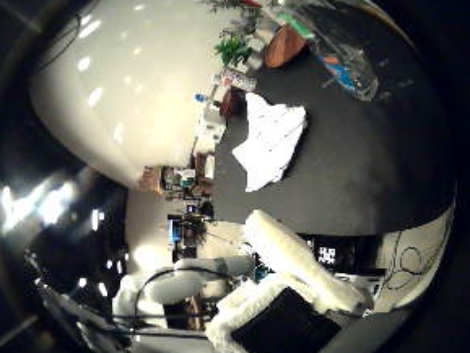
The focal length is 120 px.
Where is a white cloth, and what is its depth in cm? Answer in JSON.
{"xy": [277, 126], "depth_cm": 28.6}
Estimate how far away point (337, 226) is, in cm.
16.8
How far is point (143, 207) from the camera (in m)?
4.267
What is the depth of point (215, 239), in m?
2.842
